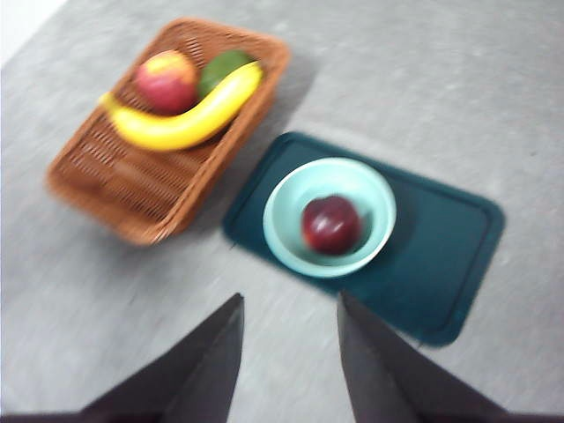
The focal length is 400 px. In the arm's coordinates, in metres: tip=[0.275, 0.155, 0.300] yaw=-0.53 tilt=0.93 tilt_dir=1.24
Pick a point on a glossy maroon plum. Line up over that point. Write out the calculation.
Glossy maroon plum: at (332, 225)
Where the gripper would land: (363, 397)
Gap right in the picture ≈ -0.011 m
Gap up in the picture ≈ 0.136 m
Picture right, in the arm's axes = (cos(yaw), sin(yaw)) = (cos(-0.53), sin(-0.53)) = (0.863, -0.506)
Picture up, in the arm's axes = (-sin(yaw), cos(yaw)) = (0.506, 0.863)
Move = gap right * picture right + gap up * picture up = -0.011 * (0.863, -0.506) + 0.136 * (0.506, 0.863) = (0.059, 0.123) m
Target = tip + move = (0.275, 0.155) + (0.059, 0.123) = (0.334, 0.278) m
Distance to move = sqrt(0.059^2 + 0.123^2) = 0.136 m
Lined up before the move (within 0.02 m)? 0.136 >= 0.02, so no
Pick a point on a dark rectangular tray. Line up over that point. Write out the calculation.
Dark rectangular tray: at (441, 274)
Where the gripper would land: (363, 397)
Gap right in the picture ≈ 0.082 m
Gap up in the picture ≈ 0.105 m
Picture right, in the arm's axes = (cos(yaw), sin(yaw)) = (cos(-0.53), sin(-0.53)) = (0.863, -0.506)
Picture up, in the arm's axes = (-sin(yaw), cos(yaw)) = (0.506, 0.863)
Move = gap right * picture right + gap up * picture up = 0.082 * (0.863, -0.506) + 0.105 * (0.506, 0.863) = (0.124, 0.049) m
Target = tip + move = (0.275, 0.155) + (0.124, 0.049) = (0.399, 0.204) m
Distance to move = sqrt(0.124^2 + 0.049^2) = 0.133 m
Lined up before the move (within 0.02 m)? 0.133 >= 0.02, so no
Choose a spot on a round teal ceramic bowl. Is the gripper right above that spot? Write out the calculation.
Round teal ceramic bowl: at (370, 189)
Where the gripper would land: (363, 397)
Gap right in the picture ≈ 0.027 m
Gap up in the picture ≈ 0.178 m
Picture right, in the arm's axes = (cos(yaw), sin(yaw)) = (cos(-0.53), sin(-0.53)) = (0.863, -0.506)
Picture up, in the arm's axes = (-sin(yaw), cos(yaw)) = (0.506, 0.863)
Move = gap right * picture right + gap up * picture up = 0.027 * (0.863, -0.506) + 0.178 * (0.506, 0.863) = (0.113, 0.140) m
Target = tip + move = (0.275, 0.155) + (0.113, 0.140) = (0.388, 0.295) m
Distance to move = sqrt(0.113^2 + 0.140^2) = 0.180 m
Lined up (within 0.02 m)? 0.180 >= 0.02, so no
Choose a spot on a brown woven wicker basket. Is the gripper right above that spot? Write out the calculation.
Brown woven wicker basket: at (124, 189)
Where the gripper would land: (363, 397)
Gap right in the picture ≈ -0.269 m
Gap up in the picture ≈ 0.232 m
Picture right, in the arm's axes = (cos(yaw), sin(yaw)) = (cos(-0.53), sin(-0.53)) = (0.863, -0.506)
Picture up, in the arm's axes = (-sin(yaw), cos(yaw)) = (0.506, 0.863)
Move = gap right * picture right + gap up * picture up = -0.269 * (0.863, -0.506) + 0.232 * (0.506, 0.863) = (-0.115, 0.336) m
Target = tip + move = (0.275, 0.155) + (-0.115, 0.336) = (0.160, 0.491) m
Distance to move = sqrt((-0.115)^2 + 0.336^2) = 0.355 m
Lined up (within 0.02 m)? 0.355 >= 0.02, so no
